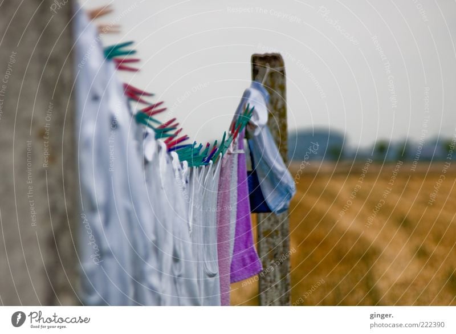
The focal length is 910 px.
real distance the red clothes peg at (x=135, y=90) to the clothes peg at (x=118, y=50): 0.11 m.
